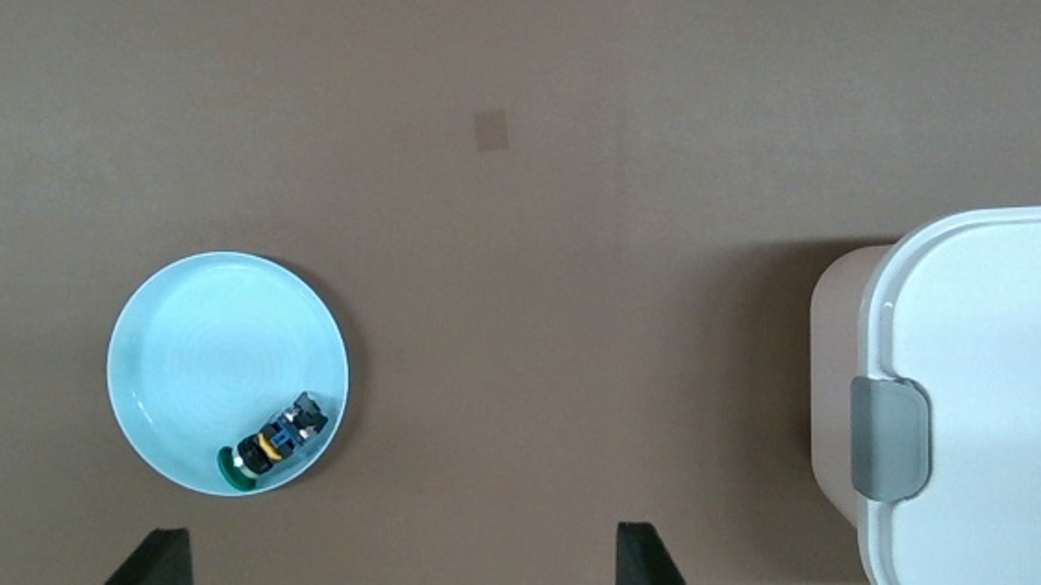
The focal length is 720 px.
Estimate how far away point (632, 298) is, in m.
0.53
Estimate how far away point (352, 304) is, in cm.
54.4
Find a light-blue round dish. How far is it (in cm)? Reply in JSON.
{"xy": [223, 334], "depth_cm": 55.0}
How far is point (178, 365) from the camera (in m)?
0.55
